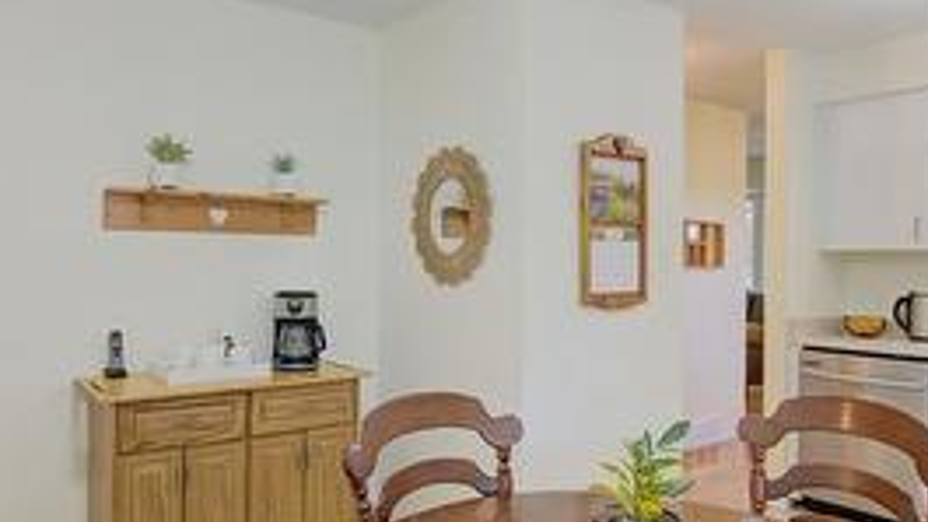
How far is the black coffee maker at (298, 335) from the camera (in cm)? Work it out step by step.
Endpoints: (298, 289), (298, 371)
True span ≈ 36.3 cm
Span in the image = 371 - 289 = 82 px
Focal length ≈ 800 px
Distance from the camera = focal length · true span / span in the image = 800 · 36.3 / 82 = 354.1 cm
